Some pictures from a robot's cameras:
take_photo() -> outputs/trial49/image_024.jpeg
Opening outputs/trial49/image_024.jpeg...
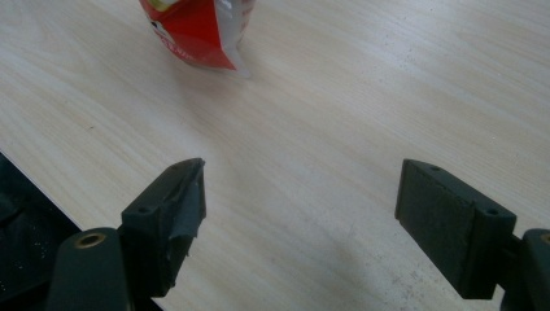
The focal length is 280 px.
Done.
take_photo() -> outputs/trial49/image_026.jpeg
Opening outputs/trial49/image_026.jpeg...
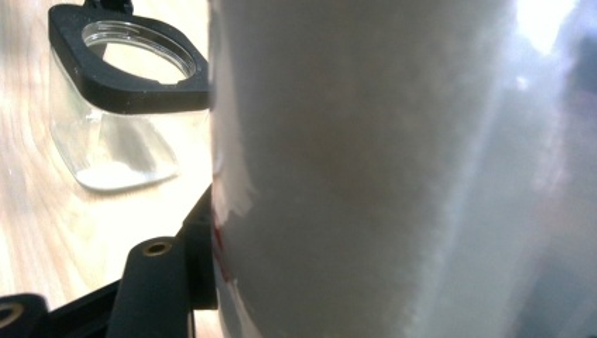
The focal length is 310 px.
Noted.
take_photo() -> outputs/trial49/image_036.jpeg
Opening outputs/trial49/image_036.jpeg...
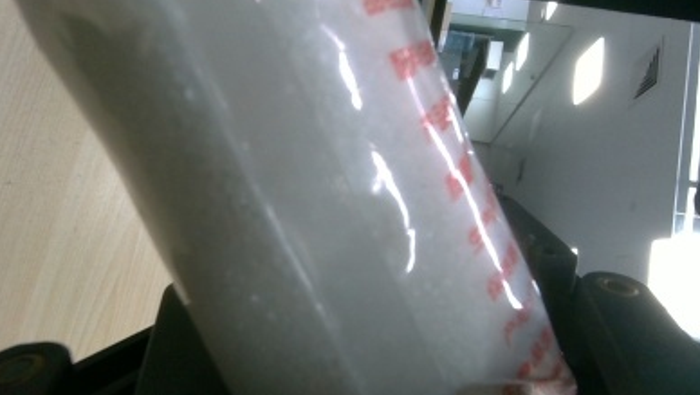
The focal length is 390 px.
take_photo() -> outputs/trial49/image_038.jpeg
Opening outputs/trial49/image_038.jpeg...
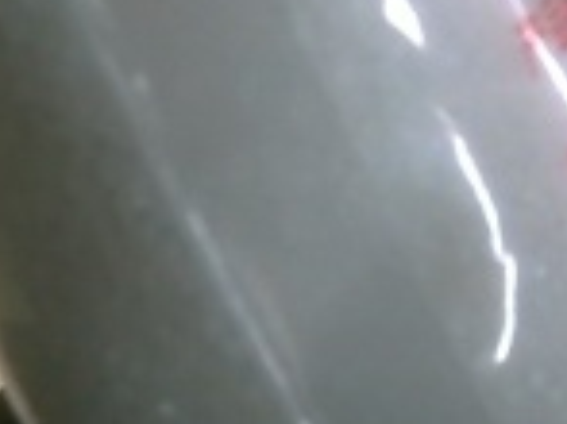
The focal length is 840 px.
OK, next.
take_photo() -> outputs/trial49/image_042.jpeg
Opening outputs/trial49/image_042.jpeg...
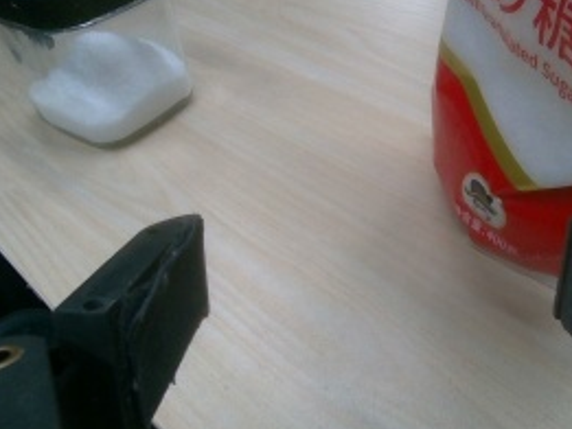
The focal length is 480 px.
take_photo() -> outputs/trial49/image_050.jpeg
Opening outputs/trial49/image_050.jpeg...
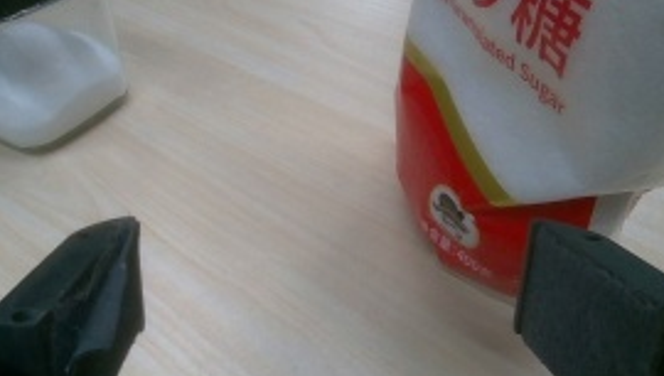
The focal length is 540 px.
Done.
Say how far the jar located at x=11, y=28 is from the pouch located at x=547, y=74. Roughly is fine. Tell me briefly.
Straight line: 8 in.
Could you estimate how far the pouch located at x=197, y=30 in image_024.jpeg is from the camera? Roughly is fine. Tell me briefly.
Around 5 in.
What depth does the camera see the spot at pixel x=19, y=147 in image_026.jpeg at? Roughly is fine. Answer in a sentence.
The camera is 7 in from the spot at pixel x=19, y=147 in image_026.jpeg.
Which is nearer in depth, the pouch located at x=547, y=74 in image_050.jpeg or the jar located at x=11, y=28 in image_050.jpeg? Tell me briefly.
The pouch, I think.
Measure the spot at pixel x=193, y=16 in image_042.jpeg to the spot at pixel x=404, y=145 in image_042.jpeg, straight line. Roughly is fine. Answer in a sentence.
It comes to 9 in.
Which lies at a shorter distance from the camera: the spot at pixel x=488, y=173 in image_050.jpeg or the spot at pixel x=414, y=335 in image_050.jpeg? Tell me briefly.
The spot at pixel x=488, y=173 in image_050.jpeg, it seems.
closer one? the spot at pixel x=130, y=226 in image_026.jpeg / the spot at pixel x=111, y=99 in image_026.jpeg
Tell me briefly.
Should be the spot at pixel x=111, y=99 in image_026.jpeg.
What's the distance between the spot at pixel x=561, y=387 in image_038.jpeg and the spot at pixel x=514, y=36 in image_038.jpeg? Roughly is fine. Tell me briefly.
Roughly 1 in.
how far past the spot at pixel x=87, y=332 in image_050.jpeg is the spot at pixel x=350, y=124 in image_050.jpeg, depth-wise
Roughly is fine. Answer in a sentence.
The spot at pixel x=350, y=124 in image_050.jpeg is 8 in farther back.
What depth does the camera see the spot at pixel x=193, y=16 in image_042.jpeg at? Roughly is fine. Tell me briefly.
15 in, roughly.
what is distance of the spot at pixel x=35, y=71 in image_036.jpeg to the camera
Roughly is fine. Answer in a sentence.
The camera is 7 in from the spot at pixel x=35, y=71 in image_036.jpeg.
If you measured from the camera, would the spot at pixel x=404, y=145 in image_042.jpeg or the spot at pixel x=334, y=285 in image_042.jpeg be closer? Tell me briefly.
The spot at pixel x=334, y=285 in image_042.jpeg, I think.
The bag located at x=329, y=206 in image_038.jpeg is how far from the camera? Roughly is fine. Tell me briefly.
2 in, roughly.
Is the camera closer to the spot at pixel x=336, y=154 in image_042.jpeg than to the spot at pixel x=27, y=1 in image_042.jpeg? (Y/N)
N
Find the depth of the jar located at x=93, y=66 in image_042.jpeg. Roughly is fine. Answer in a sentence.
It's 9 in away.
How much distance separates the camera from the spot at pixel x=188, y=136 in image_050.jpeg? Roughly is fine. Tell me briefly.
Approximately 10 in.
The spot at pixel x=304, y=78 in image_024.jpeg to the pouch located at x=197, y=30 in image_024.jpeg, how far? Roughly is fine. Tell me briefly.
Around 3 in, point to point.
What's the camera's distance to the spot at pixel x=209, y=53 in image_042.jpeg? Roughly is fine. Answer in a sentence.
The camera is 13 in from the spot at pixel x=209, y=53 in image_042.jpeg.
